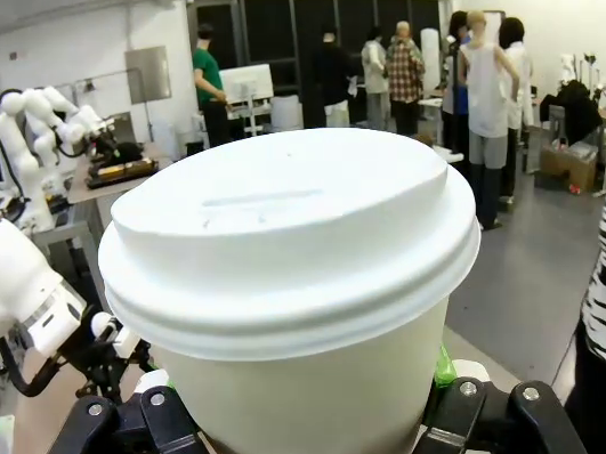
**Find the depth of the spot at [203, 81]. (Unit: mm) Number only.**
4005

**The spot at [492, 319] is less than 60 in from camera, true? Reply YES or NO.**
NO

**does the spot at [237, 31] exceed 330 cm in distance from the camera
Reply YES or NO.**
YES

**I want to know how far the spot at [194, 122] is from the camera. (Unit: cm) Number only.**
622.8

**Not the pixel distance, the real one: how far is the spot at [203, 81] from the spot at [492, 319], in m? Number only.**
3.434

